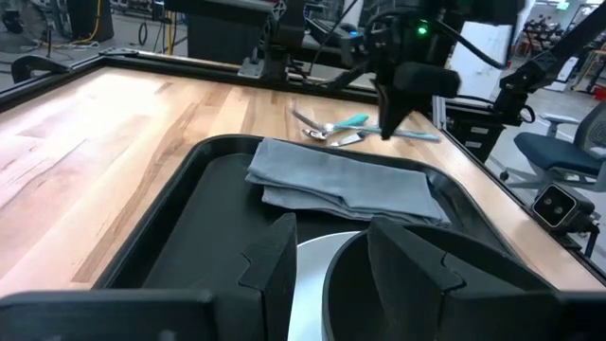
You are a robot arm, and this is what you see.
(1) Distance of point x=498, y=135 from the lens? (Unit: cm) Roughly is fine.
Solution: 79
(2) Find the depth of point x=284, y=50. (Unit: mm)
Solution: 674
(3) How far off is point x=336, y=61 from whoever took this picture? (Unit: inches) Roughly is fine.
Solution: 37
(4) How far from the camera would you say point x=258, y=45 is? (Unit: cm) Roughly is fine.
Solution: 72
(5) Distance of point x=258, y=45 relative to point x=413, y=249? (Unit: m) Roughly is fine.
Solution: 0.73
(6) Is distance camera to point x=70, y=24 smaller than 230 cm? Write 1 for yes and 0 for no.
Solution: 0
